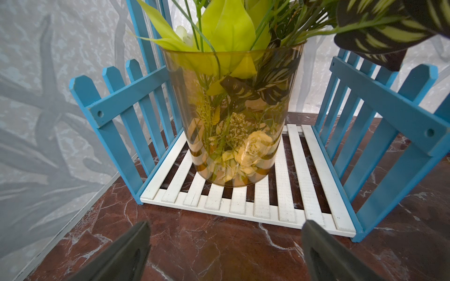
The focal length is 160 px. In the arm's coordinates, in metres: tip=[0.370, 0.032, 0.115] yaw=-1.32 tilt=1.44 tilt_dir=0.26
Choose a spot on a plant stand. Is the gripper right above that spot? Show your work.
Plant stand: pixel (265, 202)
Going straight down, the gripper lands: below the picture
Error right in the picture ≈ 0.051 m
Error up in the picture ≈ 0.079 m
Picture right, in the arm's axes = (cos(yaw), sin(yaw)) = (cos(-1.32), sin(-1.32)) = (0.248, -0.969)
Picture up, in the arm's axes = (-sin(yaw), cos(yaw)) = (0.969, 0.248)
Move = error right × picture right + error up × picture up = 0.051 × (0.248, -0.969) + 0.079 × (0.969, 0.248) = (0.089, -0.030) m
Goal = tip + move = (0.370, 0.032) + (0.089, -0.030) = (0.459, 0.002) m
Distance to move = √(0.089² + (-0.030)²) = 0.094 m
Lined up (within 0.02 m)? 0.094 ≥ 0.02, so no
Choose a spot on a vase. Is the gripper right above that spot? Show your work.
Vase: pixel (234, 122)
Going straight down, the gripper lands: below the picture
Error right in the picture ≈ 0.010 m
Error up in the picture ≈ 0.105 m
Picture right, in the arm's axes = (cos(yaw), sin(yaw)) = (cos(-1.32), sin(-1.32)) = (0.248, -0.969)
Picture up, in the arm's axes = (-sin(yaw), cos(yaw)) = (0.969, 0.248)
Move = error right × picture right + error up × picture up = 0.010 × (0.248, -0.969) + 0.105 × (0.969, 0.248) = (0.104, 0.016) m
Goal = tip + move = (0.370, 0.032) + (0.104, 0.016) = (0.474, 0.048) m
Distance to move = √(0.104² + 0.016²) = 0.105 m
Lined up (within 0.02 m)? 0.105 ≥ 0.02, so no
